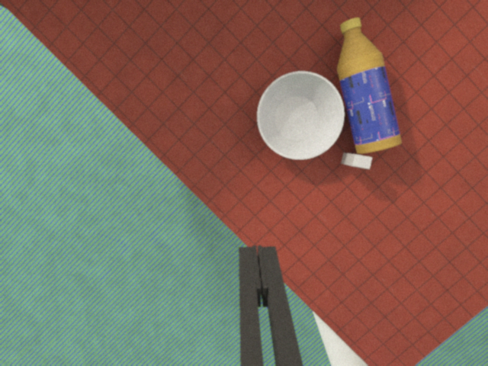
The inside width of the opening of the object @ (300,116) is 5.2 in.
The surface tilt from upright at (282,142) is 38 deg.
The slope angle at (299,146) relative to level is 52 deg.
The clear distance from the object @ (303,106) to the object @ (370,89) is 0.5 in.
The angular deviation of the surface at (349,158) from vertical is 0 deg.
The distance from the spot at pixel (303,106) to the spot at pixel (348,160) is 4.7 in.
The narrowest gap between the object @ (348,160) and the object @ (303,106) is 1.4 in.
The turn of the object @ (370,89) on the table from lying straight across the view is 74 deg.
